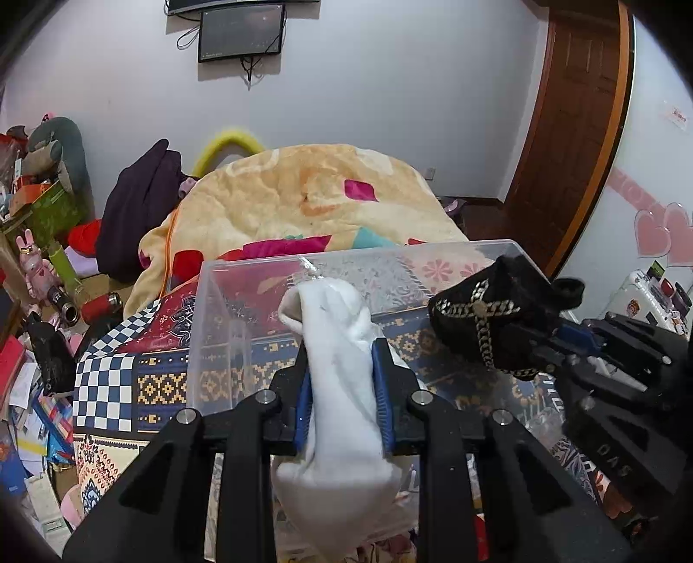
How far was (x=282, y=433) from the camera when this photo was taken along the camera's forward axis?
68mm

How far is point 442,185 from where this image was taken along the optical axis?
1813 mm

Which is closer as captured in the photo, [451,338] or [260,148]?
[451,338]

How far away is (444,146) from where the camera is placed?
1.579 meters

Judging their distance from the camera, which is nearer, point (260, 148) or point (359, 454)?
point (359, 454)

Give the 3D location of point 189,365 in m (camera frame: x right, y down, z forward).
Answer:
(-0.074, 0.040, 0.104)

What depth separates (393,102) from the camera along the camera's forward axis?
4.192ft

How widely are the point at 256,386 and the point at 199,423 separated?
11.8 cm

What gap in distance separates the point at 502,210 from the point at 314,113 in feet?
6.009

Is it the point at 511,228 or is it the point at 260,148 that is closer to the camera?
the point at 260,148

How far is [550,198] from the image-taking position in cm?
153.2

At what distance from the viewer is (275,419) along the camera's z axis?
0.073m

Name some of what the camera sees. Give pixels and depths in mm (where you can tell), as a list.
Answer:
- yellow-orange blanket [312, 195]: 613 mm
- patterned bedspread [112, 381]
- wooden door [567, 130]
- clear plastic box [208, 312]
- white sock [335, 386]: 87 mm
- dark garment [134, 208]: 502 mm

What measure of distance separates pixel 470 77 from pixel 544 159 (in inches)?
34.11

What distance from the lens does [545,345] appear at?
0.103m

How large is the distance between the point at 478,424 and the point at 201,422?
0.086 metres

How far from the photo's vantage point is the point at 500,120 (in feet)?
4.960

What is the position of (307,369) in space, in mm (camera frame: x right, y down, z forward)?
(-15, 34, 96)
